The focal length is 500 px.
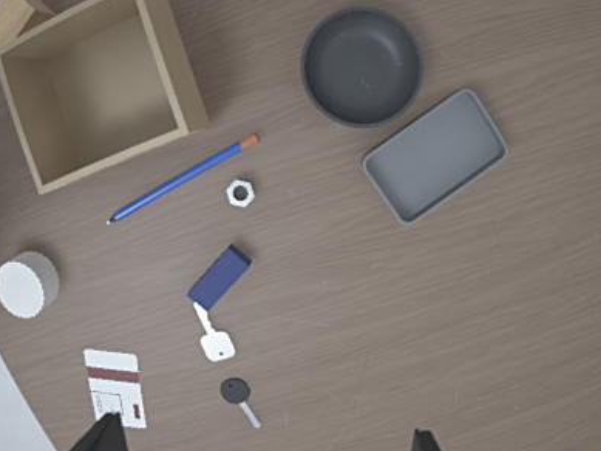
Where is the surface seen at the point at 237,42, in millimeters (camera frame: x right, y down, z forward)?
(-49, -141, 364)

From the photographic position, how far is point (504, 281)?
407mm

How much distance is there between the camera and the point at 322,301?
1.361 ft

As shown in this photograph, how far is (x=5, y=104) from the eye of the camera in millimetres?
378

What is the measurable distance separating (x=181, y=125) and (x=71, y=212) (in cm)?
16.1

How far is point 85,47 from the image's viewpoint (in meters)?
0.363

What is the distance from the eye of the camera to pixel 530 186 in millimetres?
386

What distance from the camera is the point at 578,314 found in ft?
1.358

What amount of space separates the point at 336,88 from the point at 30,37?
229 mm

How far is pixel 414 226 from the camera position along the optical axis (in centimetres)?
39.7

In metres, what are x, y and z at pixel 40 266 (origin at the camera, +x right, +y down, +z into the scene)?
(-0.228, 0.036, 0.397)

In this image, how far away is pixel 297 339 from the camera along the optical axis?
1.391 feet

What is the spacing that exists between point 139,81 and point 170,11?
0.060 meters

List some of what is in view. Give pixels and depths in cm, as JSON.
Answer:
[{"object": "bin", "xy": [99, 85], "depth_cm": 37.1}, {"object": "block", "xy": [220, 278], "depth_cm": 39.5}, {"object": "pen", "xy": [184, 176], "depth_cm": 38.3}, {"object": "bowl", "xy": [362, 67], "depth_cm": 36.3}, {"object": "key", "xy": [215, 340], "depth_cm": 42.2}, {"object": "tray", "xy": [434, 156], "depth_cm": 37.9}]

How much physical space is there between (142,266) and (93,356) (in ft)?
0.362
